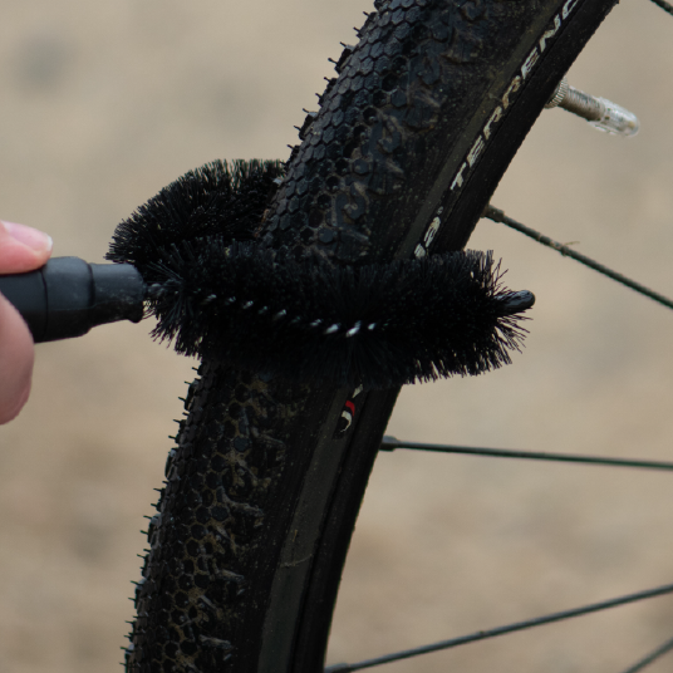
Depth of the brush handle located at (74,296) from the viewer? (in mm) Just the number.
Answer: 651
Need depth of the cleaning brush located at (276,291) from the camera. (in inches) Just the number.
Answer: 26
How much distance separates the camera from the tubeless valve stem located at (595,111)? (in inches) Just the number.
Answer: 29
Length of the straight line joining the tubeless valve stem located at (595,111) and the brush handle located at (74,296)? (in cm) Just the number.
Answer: 21
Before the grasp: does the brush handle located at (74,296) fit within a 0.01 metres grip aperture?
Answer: No
